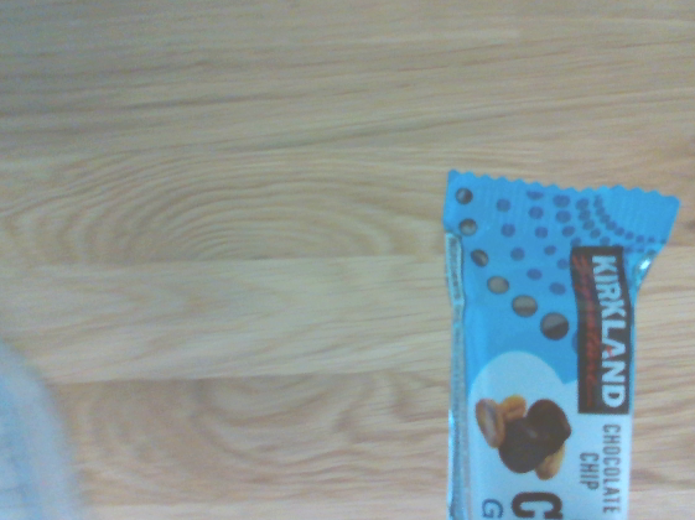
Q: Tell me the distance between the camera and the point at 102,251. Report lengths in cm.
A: About 32.3cm
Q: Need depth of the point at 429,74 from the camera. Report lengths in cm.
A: About 33.7cm
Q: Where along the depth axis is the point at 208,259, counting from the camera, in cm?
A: About 32.2cm
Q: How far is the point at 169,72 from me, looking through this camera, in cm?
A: About 33.7cm
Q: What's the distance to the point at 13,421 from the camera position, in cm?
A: About 31.0cm
